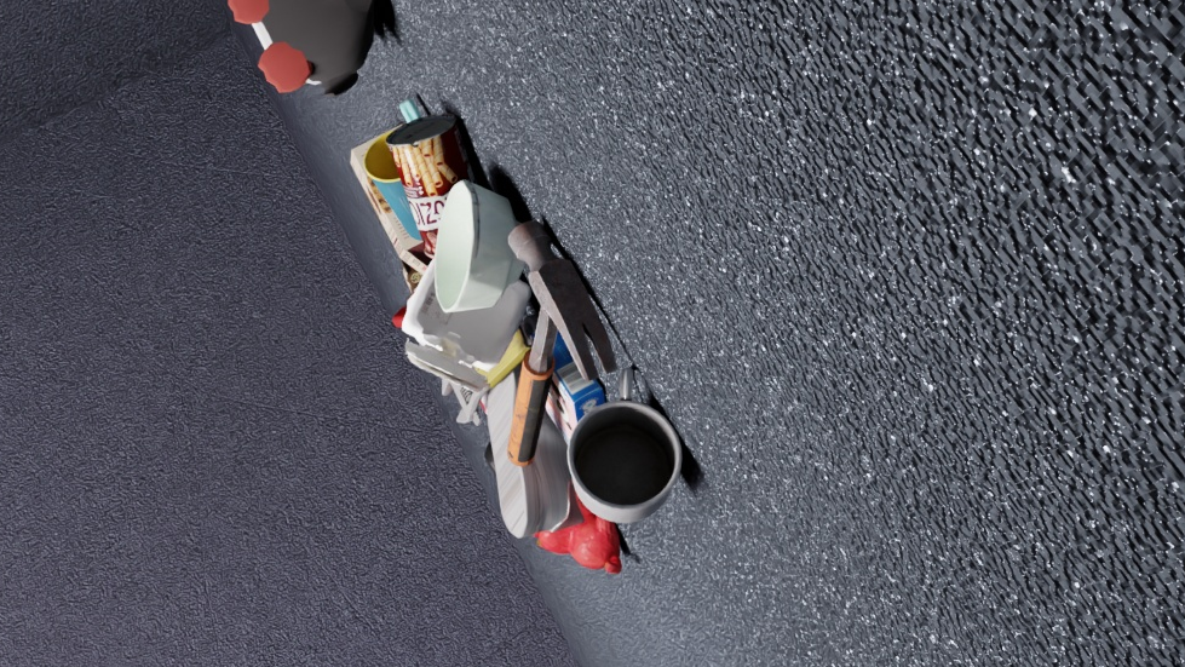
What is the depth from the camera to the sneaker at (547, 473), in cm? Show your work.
Edge pixels: (514, 373), (542, 531)
Physical size parallel to the image plane: about 17.7 cm
Size in pixels = sqrt((542 - 514)^2 + (531 - 373)^2) = 160 px
Focal length: about 1110 px
Depth = focal length * physical size / size in pixels = 1110 * 17.7 / 160 = 122.8 cm
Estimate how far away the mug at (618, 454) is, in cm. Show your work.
Edge pixels: (624, 398), (624, 524)
Physical size parallel to the image plane: about 9.8 cm
Size in pixels = 524 - 398 = 126 px
Depth = focal length * physical size / size in pixels = 1110 * 9.8 / 126 = 86.3 cm
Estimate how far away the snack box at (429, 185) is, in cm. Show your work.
Edge pixels: (392, 132), (434, 253)
Physical size parallel to the image plane: about 12.2 cm
Size in pixels = sqrt((434 - 392)^2 + (253 - 132)^2) = 128 px
Depth = focal length * physical size / size in pixels = 1110 * 12.2 / 128 = 105.8 cm
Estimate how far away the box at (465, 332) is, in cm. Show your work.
Edge pixels: (518, 280), (478, 389)
Physical size parallel to the image plane: about 11.1 cm
Size in pixels = sqrt((518 - 478)^2 + (389 - 280)^2) = 116 px
Depth = focal length * physical size / size in pixels = 1110 * 11.1 / 116 = 106.2 cm
